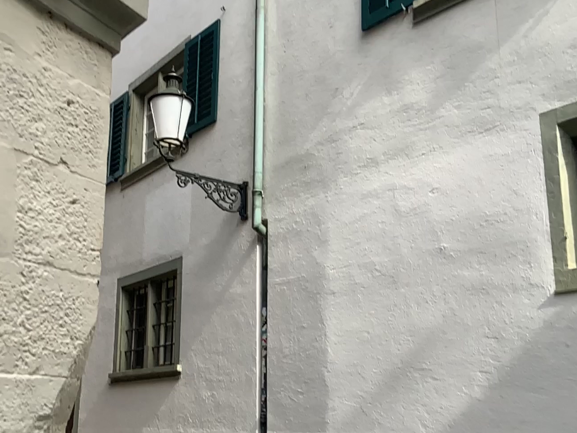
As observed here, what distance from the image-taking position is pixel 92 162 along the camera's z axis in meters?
2.11

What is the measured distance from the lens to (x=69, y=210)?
78.6 inches

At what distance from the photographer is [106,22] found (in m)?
2.22

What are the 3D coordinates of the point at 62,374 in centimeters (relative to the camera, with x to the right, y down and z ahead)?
(-61, 42, 187)

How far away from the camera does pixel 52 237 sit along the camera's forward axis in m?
1.92

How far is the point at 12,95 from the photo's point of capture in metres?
1.87

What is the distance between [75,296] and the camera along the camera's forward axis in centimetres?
196

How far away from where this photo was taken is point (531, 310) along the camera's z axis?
489 centimetres

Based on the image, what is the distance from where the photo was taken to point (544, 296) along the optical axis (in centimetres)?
485

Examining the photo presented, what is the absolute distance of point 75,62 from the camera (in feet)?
6.91

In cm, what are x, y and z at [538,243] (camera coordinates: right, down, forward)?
(168, 19, 493)
